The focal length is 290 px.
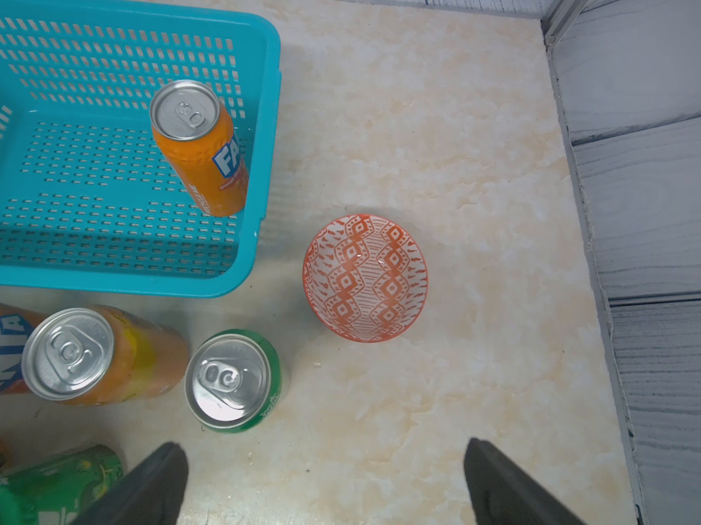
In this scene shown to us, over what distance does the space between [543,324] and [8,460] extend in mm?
534

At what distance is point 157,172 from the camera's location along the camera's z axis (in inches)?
13.09

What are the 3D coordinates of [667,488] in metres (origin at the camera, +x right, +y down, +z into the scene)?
(0.311, 0.208, 0.303)

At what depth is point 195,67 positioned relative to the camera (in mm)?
310

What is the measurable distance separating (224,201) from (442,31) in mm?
404

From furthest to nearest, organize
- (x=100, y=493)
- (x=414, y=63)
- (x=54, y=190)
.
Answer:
1. (x=414, y=63)
2. (x=54, y=190)
3. (x=100, y=493)

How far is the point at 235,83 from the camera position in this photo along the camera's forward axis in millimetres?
322

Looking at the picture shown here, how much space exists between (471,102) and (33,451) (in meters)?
0.610

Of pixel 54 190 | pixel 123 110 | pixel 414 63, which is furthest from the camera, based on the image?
pixel 414 63

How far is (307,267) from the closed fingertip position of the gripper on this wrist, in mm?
186

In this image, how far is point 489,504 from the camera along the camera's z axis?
8.1 cm

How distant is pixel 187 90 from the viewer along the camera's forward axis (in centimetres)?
23.4

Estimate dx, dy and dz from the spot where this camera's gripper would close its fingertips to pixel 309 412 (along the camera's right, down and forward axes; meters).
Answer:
(-0.034, 0.082, 0.187)

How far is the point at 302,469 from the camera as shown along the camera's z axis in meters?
0.263

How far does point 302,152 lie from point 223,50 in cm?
12.2

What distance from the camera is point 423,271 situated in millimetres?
279

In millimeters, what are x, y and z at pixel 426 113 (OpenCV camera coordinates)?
(99, -182, 410)

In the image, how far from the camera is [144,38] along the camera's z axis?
288 millimetres

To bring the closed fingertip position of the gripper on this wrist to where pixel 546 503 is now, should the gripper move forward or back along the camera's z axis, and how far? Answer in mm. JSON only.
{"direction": "back", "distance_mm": 25}

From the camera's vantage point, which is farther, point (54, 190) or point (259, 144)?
point (54, 190)

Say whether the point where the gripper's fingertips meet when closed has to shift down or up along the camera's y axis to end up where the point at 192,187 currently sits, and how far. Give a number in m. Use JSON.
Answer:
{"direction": "up", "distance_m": 0.120}

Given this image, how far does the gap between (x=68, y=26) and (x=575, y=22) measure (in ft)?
2.046

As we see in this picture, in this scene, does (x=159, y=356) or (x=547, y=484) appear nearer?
(x=159, y=356)

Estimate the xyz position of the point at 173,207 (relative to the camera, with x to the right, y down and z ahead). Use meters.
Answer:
(-0.201, -0.057, 0.321)

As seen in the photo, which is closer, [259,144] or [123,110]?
[259,144]

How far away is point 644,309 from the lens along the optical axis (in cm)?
34.7

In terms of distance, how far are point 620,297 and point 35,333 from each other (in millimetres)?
540
